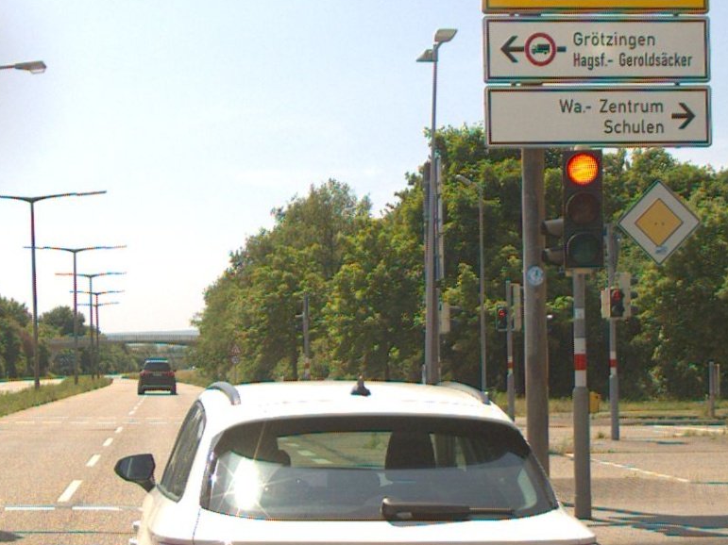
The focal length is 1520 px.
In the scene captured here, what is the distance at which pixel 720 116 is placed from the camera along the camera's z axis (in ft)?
57.7

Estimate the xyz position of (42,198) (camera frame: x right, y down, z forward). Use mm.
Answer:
(-14734, -3260, 69206)

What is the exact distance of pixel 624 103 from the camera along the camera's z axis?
17.5 meters

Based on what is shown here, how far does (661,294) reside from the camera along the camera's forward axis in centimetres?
5924

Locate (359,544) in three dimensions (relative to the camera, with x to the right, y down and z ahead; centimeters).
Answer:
(-1, 81, 475)

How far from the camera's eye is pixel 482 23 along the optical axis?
1728 cm

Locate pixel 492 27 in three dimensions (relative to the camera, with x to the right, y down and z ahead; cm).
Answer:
(141, -258, 1732)

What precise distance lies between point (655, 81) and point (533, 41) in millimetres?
1475

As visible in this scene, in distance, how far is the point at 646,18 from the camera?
1765cm

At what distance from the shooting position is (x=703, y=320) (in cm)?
5722

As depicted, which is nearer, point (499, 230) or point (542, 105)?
point (542, 105)

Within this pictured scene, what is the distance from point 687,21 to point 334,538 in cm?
1394

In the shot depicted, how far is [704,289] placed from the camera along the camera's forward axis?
186ft

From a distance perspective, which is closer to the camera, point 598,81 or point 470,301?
point 598,81

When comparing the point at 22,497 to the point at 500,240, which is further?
the point at 500,240

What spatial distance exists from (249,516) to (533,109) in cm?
1289

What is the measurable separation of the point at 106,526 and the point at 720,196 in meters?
56.4

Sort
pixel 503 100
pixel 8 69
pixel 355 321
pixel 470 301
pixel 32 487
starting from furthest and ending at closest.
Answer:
pixel 355 321, pixel 470 301, pixel 8 69, pixel 32 487, pixel 503 100

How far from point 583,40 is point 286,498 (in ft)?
43.6

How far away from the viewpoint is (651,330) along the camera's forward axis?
192 feet

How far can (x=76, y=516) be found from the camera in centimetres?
1528

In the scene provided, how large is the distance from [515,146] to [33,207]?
54.6 m

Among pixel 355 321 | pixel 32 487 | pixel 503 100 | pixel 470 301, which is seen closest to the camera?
pixel 503 100
